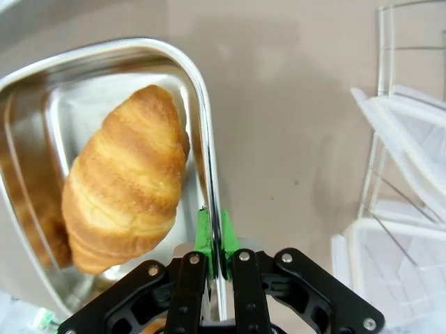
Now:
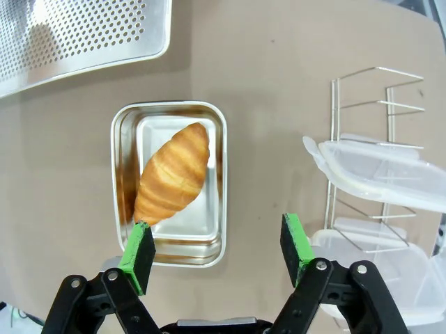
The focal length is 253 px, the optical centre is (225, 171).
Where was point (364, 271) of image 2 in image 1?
on the gripper
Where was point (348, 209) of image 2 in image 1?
[391, 190]
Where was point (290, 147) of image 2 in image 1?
[320, 98]
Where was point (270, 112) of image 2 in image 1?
[292, 44]
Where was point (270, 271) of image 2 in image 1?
hidden
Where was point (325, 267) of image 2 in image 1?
on the gripper
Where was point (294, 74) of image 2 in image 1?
out of view
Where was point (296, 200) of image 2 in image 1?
[325, 175]
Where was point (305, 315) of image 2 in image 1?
on the gripper
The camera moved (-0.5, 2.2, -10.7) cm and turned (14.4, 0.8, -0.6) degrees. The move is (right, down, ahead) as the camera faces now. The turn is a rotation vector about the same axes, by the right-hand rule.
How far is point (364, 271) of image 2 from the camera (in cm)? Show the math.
Match in image 1: it moves with the camera, so can't triangulate
Estimated depth ≈ 8.7 cm
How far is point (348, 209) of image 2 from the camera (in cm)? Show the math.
Match in image 1: (391, 190)
Lens distortion: too large to triangulate
Estimated depth ≈ 31.3 cm
